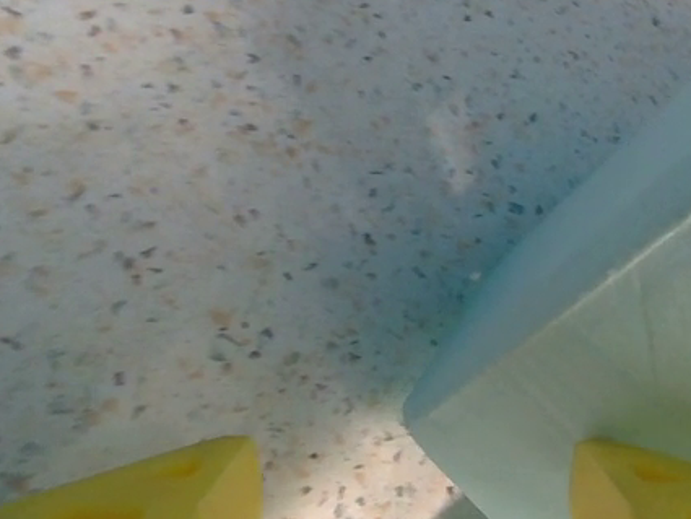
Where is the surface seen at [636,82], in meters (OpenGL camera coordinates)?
(0.094, 0.057, -0.194)

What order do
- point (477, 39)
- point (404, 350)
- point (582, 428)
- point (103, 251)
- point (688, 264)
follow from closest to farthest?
point (688, 264), point (582, 428), point (103, 251), point (404, 350), point (477, 39)

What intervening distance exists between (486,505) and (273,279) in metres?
0.059

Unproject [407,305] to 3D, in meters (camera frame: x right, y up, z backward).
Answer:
(0.014, -0.010, -0.140)

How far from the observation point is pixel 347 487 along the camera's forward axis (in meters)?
0.126

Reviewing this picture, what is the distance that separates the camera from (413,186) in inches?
5.79

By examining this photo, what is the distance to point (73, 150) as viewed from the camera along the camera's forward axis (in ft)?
0.382

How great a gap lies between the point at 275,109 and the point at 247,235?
0.093ft

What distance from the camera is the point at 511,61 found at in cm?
17.0

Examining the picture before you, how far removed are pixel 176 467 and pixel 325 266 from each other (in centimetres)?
5.9

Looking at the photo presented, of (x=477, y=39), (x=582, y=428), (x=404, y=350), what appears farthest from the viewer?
(x=477, y=39)

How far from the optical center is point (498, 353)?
93 millimetres

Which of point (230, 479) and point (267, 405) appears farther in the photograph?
point (267, 405)

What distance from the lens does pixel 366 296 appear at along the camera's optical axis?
136 millimetres

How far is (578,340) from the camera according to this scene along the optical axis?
0.267 ft

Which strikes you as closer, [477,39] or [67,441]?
[67,441]

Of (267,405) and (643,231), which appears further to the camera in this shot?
(267,405)

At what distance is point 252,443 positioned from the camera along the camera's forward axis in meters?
0.092

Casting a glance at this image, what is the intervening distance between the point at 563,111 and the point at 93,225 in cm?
12.7

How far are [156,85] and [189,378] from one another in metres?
0.056

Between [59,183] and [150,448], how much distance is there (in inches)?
1.91

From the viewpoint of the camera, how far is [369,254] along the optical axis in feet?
0.455

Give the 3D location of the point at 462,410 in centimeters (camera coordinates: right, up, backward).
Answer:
(1.9, -2.5, -10.4)
